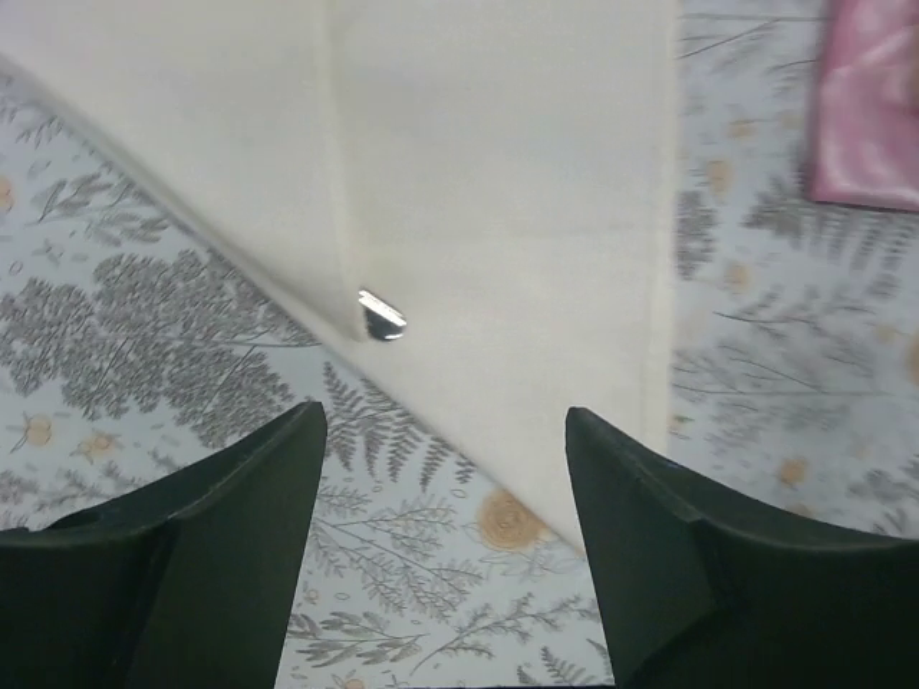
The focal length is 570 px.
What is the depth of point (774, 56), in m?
0.30
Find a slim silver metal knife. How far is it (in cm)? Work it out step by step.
Position in the image: (381, 316)
Opposite edges: (362, 308), (401, 335)
Apparent size = √((401 − 362)² + (335 − 308)²) = 47 px
Real size ≈ 2.5 cm
Distance from the camera = focal length × real size ÷ apparent size = 570 × 2.5 ÷ 47 = 30.3 cm
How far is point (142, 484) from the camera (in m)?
0.29
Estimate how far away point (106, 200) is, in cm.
26.7
